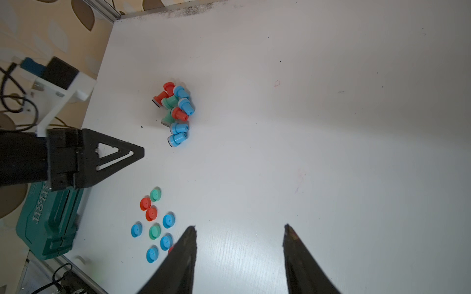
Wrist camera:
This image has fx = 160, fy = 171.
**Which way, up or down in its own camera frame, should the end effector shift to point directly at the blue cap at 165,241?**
down

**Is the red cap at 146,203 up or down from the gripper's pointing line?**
down

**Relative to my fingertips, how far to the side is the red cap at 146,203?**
21.8 cm left

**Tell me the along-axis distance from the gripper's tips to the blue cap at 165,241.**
roughly 16.1 cm

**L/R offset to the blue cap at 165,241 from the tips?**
15.7 cm left

